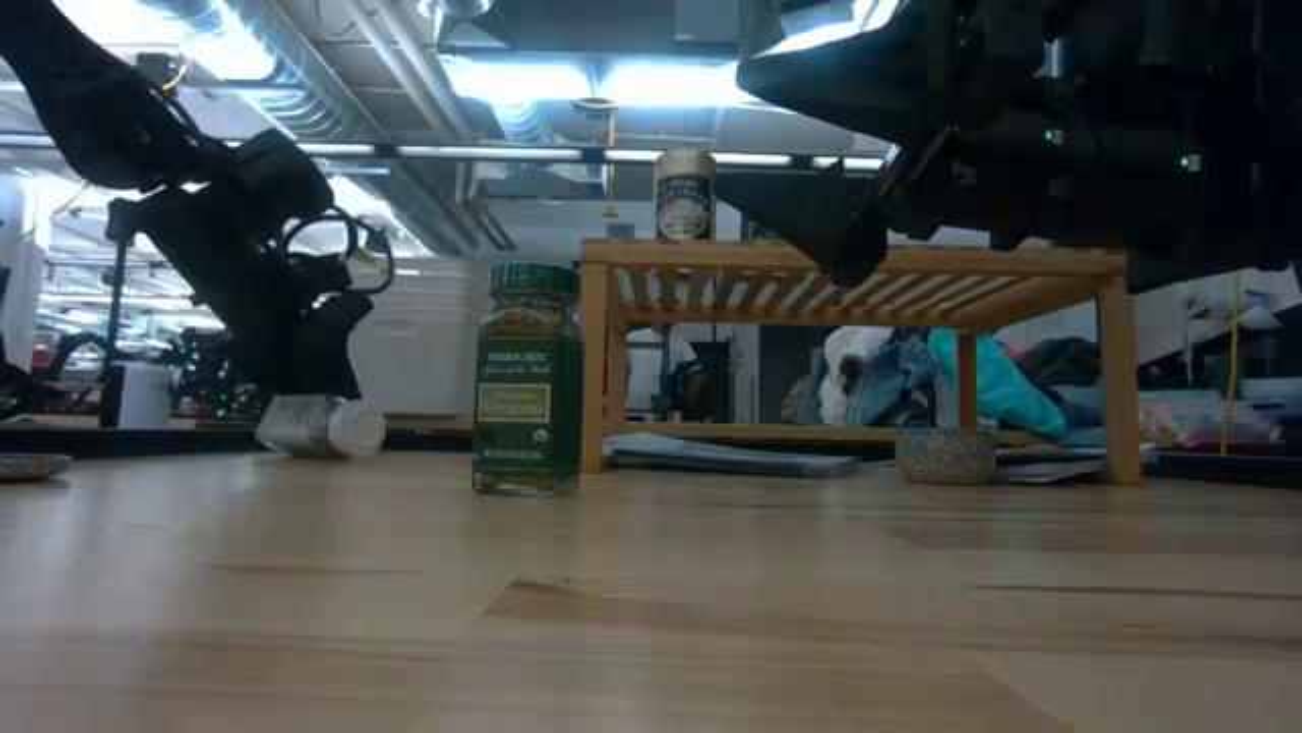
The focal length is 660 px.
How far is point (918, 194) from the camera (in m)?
0.325
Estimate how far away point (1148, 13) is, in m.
0.287
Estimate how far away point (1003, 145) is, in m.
0.279
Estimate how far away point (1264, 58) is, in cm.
31.0
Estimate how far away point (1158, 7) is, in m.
0.286
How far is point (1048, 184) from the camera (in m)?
0.279
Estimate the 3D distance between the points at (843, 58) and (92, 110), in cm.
47.6
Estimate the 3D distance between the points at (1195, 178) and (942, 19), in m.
0.138
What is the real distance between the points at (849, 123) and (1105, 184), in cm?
11.9
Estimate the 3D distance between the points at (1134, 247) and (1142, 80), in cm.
7.3
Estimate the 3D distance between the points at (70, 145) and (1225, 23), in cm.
69.3
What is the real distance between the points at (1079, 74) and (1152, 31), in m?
0.029
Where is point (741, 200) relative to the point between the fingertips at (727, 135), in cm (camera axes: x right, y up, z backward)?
1.1, -2.2, -3.5
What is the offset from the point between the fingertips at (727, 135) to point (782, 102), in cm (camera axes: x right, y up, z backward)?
1.7, -0.3, 4.5
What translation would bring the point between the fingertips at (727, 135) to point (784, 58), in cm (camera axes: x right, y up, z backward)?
1.8, 1.5, 4.5
